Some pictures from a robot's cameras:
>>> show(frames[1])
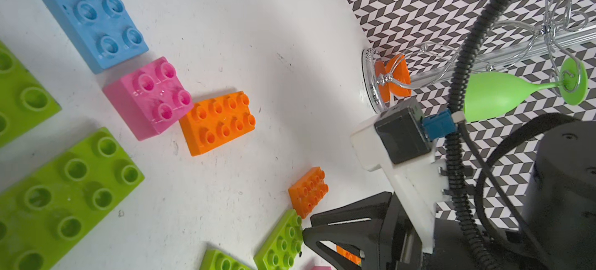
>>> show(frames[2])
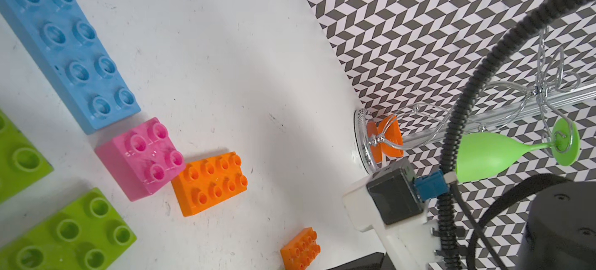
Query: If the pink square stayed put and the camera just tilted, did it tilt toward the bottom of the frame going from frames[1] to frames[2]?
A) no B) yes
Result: A)
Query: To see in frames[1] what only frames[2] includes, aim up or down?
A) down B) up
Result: B)
